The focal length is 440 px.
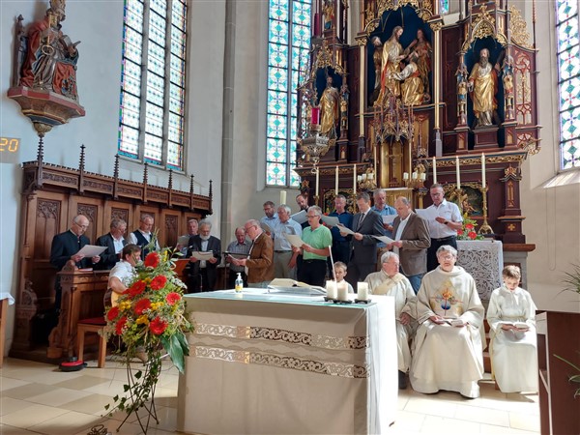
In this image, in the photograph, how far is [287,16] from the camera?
13422 millimetres

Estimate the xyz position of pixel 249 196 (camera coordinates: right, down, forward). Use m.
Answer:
(-1.12, -0.58, 12.41)

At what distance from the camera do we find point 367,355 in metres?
2.78

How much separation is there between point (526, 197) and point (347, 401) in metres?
9.27

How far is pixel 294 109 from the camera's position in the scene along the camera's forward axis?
525 inches

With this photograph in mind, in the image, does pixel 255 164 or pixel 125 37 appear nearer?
pixel 125 37

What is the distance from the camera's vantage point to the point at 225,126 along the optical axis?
12.0 m

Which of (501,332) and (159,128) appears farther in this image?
(159,128)

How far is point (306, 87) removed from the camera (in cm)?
962

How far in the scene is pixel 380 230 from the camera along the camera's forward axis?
18.4ft

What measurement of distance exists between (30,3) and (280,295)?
6.13 meters

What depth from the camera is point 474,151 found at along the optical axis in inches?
326

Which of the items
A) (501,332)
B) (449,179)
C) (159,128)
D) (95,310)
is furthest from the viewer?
(159,128)

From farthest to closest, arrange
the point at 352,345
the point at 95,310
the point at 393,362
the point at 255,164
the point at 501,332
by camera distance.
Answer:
the point at 255,164
the point at 95,310
the point at 501,332
the point at 393,362
the point at 352,345

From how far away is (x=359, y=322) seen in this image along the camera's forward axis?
2797 mm

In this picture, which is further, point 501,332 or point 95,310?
point 95,310

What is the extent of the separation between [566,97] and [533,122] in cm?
221

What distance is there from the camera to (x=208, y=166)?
11.4 metres

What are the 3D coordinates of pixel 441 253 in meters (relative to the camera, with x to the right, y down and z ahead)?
(1.60, 0.38, 4.70)

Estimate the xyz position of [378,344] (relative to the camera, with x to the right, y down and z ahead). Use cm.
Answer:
(60, 86, 300)

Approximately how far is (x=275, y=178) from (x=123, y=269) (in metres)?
8.34

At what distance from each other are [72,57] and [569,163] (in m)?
10.1

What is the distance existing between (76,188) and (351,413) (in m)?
5.66
